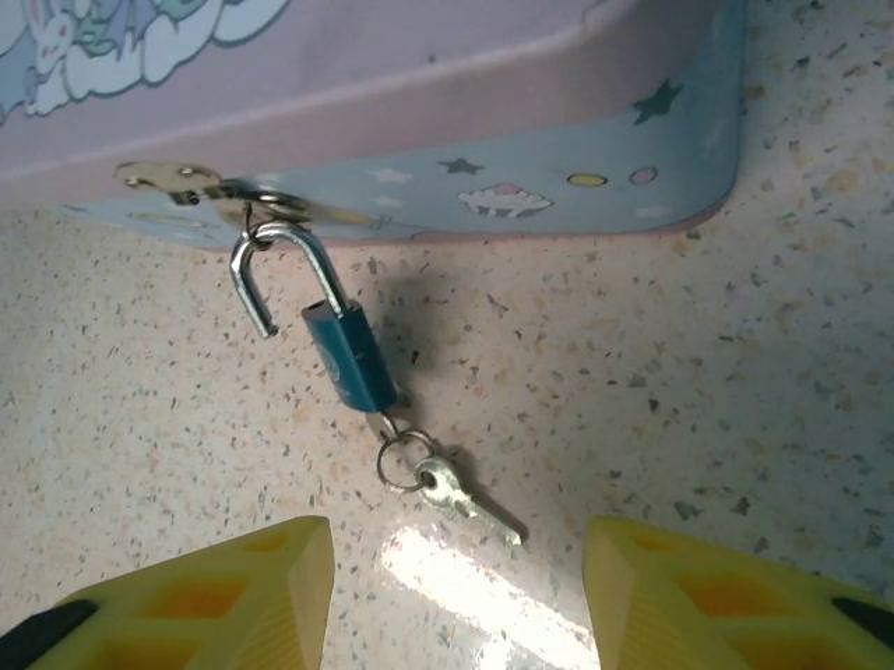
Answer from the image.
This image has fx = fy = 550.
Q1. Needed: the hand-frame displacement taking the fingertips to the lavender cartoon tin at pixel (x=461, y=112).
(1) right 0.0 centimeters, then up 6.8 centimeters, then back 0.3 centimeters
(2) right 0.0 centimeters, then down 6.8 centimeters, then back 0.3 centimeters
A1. (1) right 0.0 centimeters, then up 6.8 centimeters, then back 0.3 centimeters

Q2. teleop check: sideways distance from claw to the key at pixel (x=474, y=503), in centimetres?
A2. Right 0.4 centimeters.

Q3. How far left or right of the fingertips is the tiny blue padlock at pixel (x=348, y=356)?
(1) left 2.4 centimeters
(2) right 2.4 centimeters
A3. (1) left 2.4 centimeters

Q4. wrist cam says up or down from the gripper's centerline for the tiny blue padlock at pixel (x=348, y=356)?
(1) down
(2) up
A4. (2) up

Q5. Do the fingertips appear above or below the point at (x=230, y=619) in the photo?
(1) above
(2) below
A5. (1) above

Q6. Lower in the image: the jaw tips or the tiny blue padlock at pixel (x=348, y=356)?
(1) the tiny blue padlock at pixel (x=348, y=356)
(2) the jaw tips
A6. (2) the jaw tips

